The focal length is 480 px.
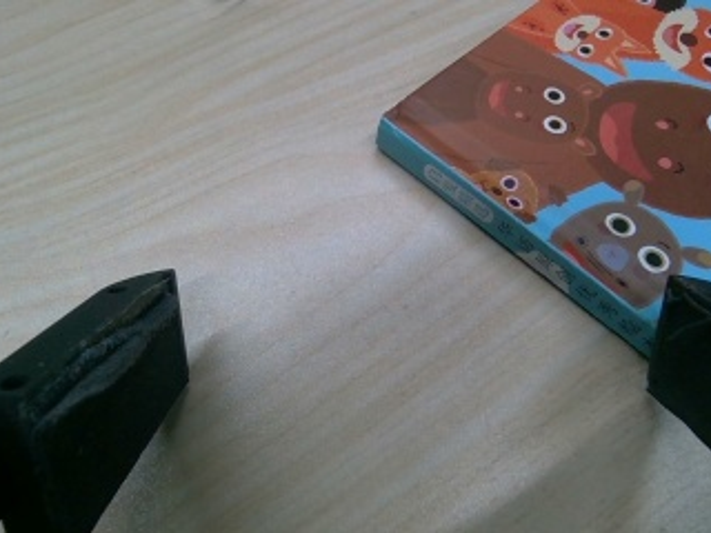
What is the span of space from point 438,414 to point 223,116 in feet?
0.304

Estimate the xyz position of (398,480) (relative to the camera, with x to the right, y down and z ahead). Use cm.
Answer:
(0.8, 4.0, 8.9)

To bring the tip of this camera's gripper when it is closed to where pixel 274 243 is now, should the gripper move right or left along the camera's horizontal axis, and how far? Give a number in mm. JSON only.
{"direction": "left", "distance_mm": 33}

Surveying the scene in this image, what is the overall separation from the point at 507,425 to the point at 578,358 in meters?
0.021

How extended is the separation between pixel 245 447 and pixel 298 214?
0.052 m

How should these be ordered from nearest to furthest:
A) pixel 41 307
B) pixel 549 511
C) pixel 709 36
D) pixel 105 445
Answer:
pixel 105 445
pixel 549 511
pixel 41 307
pixel 709 36

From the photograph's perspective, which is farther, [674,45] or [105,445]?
[674,45]

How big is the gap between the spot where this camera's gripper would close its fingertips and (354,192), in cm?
3.0

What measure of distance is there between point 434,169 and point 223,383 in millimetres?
66

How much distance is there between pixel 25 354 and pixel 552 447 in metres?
0.088

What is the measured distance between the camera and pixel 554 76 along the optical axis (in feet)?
0.399

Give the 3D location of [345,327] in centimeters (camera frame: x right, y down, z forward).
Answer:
(-0.2, 1.3, 10.3)

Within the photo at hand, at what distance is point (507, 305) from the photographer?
10.4 centimetres

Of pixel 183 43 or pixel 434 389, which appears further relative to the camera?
pixel 183 43

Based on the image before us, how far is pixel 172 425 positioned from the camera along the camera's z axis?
0.311 ft

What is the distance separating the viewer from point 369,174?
0.119 metres

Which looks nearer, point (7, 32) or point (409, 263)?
point (409, 263)

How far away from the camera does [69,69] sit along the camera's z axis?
5.45 inches

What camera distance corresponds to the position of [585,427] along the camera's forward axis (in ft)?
0.302

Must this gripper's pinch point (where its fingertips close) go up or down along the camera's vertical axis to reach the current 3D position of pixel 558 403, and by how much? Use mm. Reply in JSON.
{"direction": "down", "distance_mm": 20}

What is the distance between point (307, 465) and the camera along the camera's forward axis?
3.58 inches

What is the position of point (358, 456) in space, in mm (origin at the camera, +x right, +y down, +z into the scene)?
(1, 36, 91)

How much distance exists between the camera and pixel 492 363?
3.86 inches

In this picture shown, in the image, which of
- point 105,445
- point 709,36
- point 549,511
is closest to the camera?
point 105,445

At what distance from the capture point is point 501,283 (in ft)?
0.347

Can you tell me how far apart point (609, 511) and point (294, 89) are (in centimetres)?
12.2

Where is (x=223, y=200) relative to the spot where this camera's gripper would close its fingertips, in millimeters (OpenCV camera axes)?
(-46, -23, 4)
